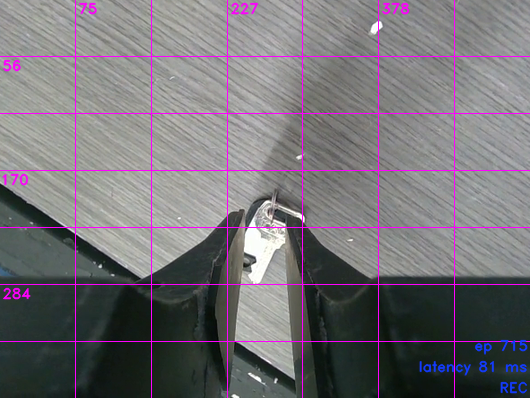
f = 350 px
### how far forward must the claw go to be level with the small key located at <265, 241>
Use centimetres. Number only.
1.1

